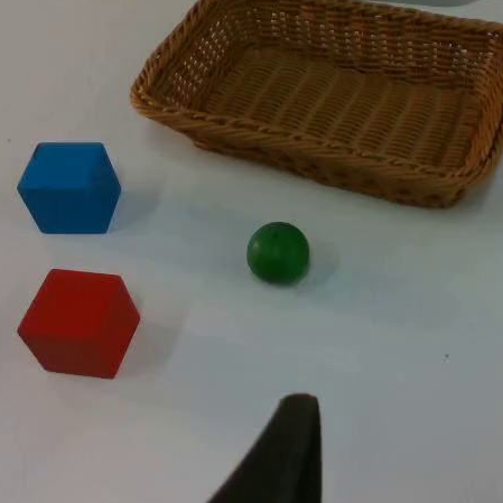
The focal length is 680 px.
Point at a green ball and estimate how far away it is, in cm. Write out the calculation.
Location: (278, 249)
Edge pixels: (248, 253), (309, 253)
Size in pixels = 309 - 248 = 61 px
Physical size ~ 4.2 cm
Distance = focal length * physical size / size in pixels = 680 * 4.2 / 61 = 46.8 cm
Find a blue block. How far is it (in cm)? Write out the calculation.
Location: (68, 187)
Edge pixels: (18, 188), (120, 188)
Size in pixels = 120 - 18 = 102 px
Physical size ~ 7.7 cm
Distance = focal length * physical size / size in pixels = 680 * 7.7 / 102 = 51.3 cm
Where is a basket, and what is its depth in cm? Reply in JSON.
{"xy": [388, 102], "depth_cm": 60.3}
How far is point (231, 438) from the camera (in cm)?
41.2
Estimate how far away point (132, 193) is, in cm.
55.3
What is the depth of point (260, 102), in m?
0.608
